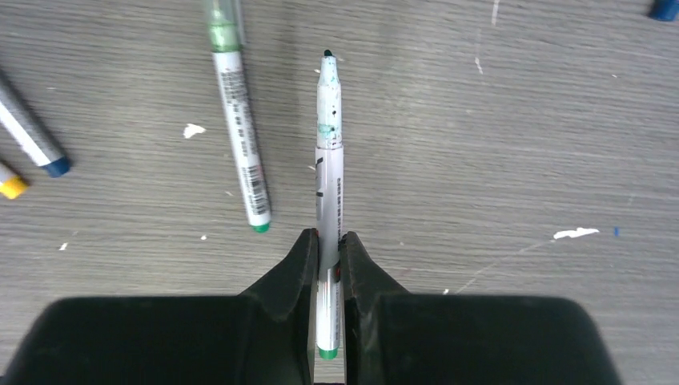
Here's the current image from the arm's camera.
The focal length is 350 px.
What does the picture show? A black gripper is at an uncapped white marker with a green end, above a grey wood-grain surface with other markers lying around.
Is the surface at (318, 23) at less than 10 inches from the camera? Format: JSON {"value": true}
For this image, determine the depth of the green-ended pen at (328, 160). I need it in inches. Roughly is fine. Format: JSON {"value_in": 5}
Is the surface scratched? Yes, it has scratches.
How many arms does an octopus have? An octopus has eight arms.
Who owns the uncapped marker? I can't tell from the photo who owns it.
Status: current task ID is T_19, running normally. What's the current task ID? T_19
